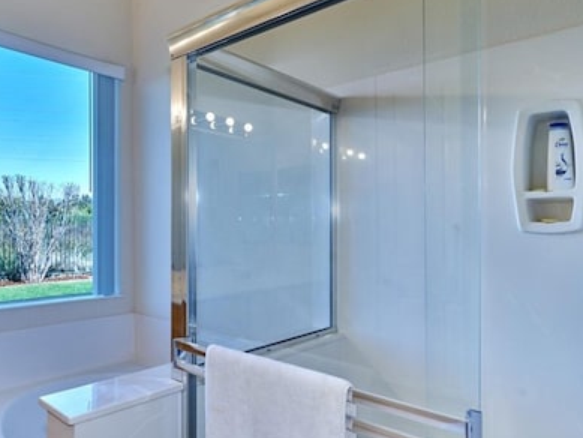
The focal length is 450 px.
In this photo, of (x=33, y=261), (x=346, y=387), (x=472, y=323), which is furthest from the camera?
(x=33, y=261)

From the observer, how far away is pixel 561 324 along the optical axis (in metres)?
1.37

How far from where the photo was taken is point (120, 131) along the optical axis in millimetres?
2628

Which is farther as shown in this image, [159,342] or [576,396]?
[159,342]

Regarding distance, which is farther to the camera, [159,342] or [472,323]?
[159,342]

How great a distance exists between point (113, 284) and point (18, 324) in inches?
21.6

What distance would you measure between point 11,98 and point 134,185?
755 mm

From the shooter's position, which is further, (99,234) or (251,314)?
(99,234)

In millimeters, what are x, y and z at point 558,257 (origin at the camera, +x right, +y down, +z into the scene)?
(805, 118, 1377)

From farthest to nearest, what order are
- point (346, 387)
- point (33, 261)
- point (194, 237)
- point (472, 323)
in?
1. point (33, 261)
2. point (194, 237)
3. point (472, 323)
4. point (346, 387)

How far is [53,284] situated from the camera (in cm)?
240

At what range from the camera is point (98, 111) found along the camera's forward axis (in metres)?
2.63

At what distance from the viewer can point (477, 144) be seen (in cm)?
145

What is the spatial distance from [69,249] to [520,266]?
2.22 m

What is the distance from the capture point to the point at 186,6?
240cm

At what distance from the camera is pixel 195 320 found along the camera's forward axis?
1.53 m

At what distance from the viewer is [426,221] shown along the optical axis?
1.55 meters

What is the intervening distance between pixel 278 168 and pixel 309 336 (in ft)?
2.36

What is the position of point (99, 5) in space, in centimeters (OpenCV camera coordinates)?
(-110, -121, 256)

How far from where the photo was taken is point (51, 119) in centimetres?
243

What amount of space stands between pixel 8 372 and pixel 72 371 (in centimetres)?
32

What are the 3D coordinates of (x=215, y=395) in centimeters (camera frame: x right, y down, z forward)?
(-22, 49, 122)

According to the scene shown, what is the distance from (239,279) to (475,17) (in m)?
1.21
